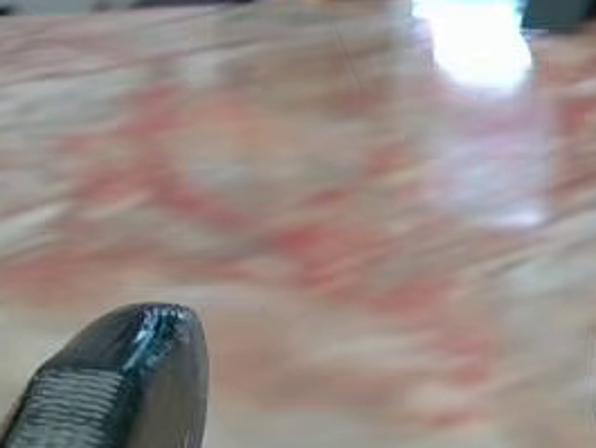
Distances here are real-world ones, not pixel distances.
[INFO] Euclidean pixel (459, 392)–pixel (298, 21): 639 mm.
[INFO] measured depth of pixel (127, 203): 451 mm.
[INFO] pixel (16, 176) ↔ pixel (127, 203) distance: 82 mm.
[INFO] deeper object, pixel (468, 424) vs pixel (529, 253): Pixel (529, 253).
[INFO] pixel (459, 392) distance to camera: 287 mm.
